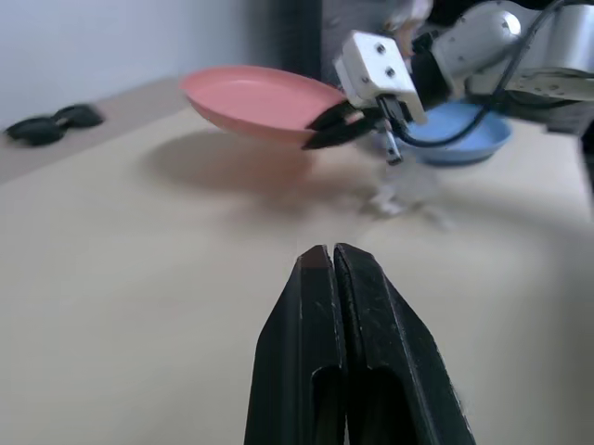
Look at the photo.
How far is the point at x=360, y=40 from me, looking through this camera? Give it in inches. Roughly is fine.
11 inches

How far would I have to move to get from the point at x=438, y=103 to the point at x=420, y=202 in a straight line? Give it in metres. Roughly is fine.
0.09 metres

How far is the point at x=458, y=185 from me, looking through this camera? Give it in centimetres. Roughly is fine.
39 centimetres

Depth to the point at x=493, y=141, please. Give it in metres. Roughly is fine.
0.47 metres

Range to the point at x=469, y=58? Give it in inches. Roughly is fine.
11 inches

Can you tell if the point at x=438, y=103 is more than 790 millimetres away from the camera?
No

